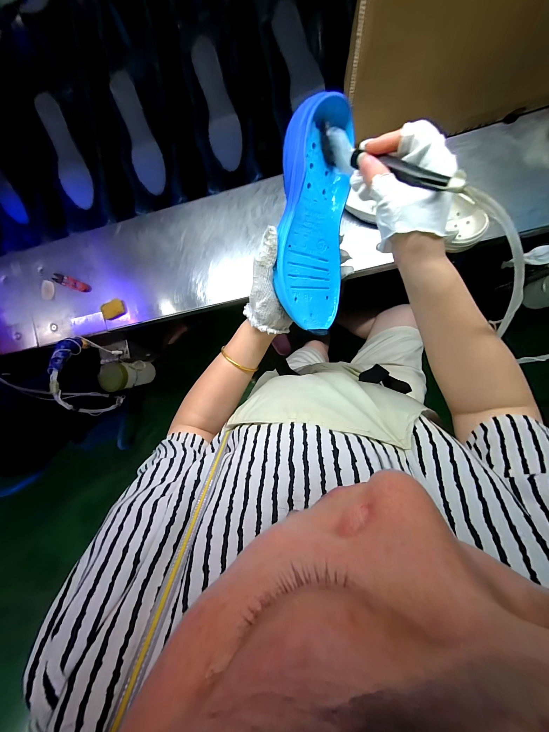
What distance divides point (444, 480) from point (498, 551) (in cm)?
5.2

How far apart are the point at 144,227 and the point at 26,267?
0.329 metres

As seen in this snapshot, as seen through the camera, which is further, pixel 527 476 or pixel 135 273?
pixel 135 273

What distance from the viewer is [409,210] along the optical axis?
227 millimetres

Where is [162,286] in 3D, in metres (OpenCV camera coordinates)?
(-0.260, -0.185, 0.590)

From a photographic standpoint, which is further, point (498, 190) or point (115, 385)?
point (115, 385)

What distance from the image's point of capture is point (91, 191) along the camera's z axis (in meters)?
0.648

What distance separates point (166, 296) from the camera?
0.591 meters

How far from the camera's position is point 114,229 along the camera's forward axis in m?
0.597

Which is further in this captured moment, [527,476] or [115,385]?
[115,385]

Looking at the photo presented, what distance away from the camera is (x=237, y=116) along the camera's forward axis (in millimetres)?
559

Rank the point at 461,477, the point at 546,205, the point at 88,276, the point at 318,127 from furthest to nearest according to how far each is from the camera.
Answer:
the point at 88,276 > the point at 546,205 > the point at 318,127 > the point at 461,477

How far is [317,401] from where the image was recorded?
0.922 ft

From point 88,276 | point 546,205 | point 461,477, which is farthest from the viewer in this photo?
point 88,276

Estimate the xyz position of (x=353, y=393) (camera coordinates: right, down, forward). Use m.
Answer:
(0.091, 0.032, 0.295)

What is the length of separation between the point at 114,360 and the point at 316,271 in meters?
0.606

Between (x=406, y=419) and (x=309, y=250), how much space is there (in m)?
0.220

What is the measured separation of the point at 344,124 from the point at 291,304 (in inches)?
7.74

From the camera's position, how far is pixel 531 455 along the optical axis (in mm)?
219

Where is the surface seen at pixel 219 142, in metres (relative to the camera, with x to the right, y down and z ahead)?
(-0.126, -0.511, 0.581)

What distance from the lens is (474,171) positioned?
0.519 metres

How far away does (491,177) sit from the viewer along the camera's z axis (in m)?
0.513

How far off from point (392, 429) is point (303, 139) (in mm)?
301
